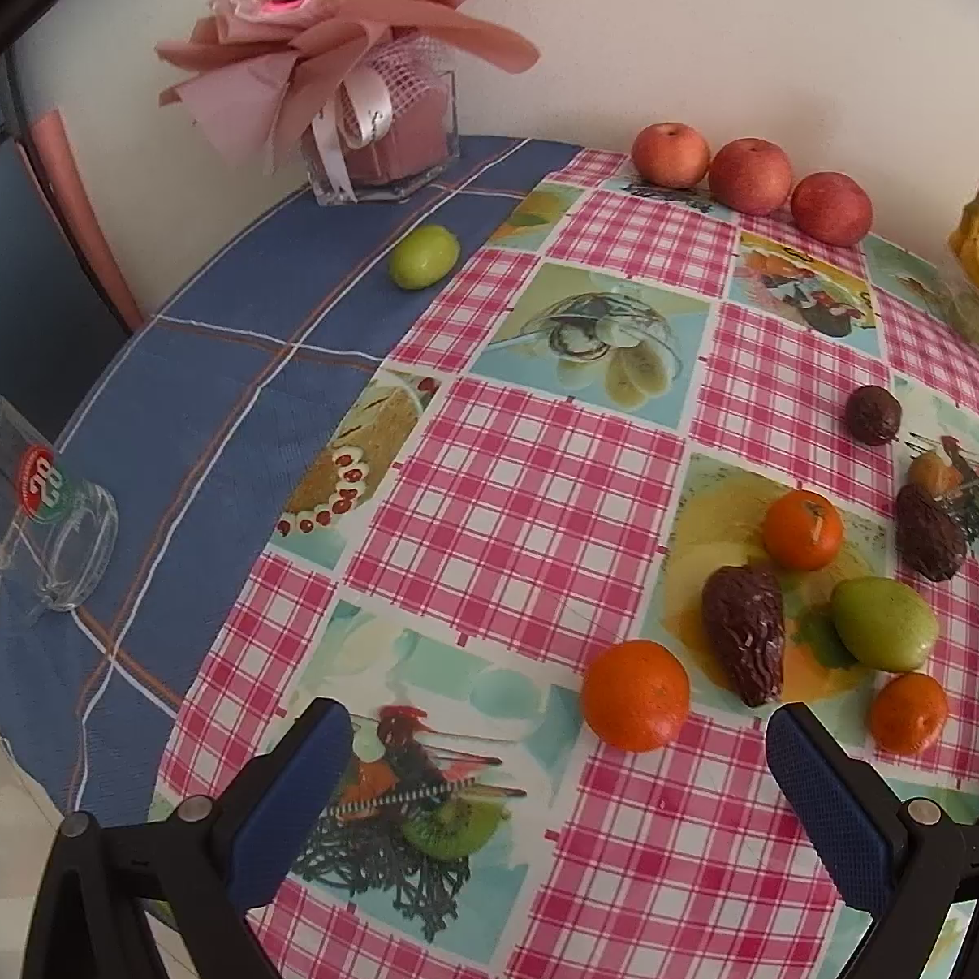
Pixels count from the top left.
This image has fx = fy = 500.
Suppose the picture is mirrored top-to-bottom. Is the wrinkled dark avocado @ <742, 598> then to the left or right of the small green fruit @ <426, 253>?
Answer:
right
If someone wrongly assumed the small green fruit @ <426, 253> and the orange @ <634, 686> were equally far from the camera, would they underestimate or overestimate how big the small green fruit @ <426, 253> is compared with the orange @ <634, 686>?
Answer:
underestimate
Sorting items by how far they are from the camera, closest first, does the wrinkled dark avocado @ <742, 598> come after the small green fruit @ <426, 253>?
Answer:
no
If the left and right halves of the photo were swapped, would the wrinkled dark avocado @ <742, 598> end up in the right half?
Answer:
no
